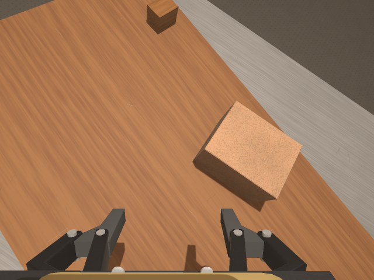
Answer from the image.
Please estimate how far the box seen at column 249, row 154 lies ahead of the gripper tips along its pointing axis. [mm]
~117 millimetres

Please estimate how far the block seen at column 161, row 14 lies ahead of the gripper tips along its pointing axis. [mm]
~239 millimetres

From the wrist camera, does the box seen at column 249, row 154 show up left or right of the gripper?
Right

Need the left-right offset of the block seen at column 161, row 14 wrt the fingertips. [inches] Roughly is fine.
Left: 1 inch

